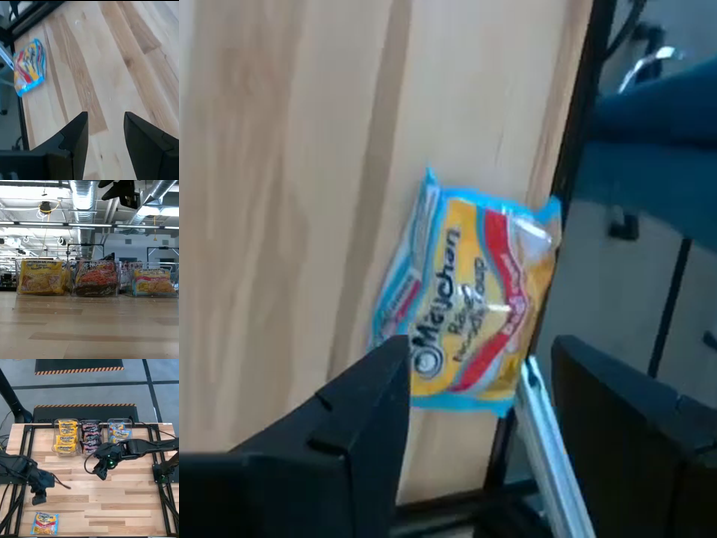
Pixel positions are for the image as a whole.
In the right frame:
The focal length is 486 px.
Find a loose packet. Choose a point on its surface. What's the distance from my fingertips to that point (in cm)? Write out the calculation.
Where the fingertips would meet: at (481, 357), depth ~ 11.0 cm
Loose packet: at (480, 403), depth ~ 31.5 cm
Forward = object depth - fingertip depth = 31.5 - 11.0 = 20.5 cm
Right of the fingertips ~ 1.8 cm
Down from the fingertips ~ 6.5 cm
Straight-line distance = sqrt(forward**2 + right**2 + down**2) = sqrt(20.5**2 + 1.8**2 + 6.5**2) = 21.6 cm
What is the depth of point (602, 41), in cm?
33.3
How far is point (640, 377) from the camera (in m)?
0.082
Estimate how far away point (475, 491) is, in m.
0.367
